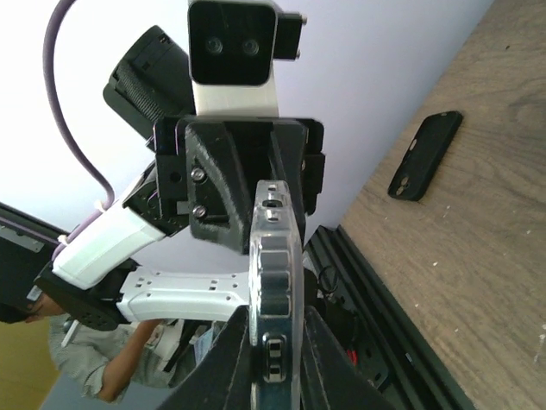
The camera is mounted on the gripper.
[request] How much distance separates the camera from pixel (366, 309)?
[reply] 471mm
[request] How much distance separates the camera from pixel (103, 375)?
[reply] 1169mm
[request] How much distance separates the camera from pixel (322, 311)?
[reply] 441mm
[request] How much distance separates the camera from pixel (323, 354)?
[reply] 65mm
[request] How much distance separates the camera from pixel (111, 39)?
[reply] 592mm
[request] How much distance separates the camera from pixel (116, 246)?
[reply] 374mm
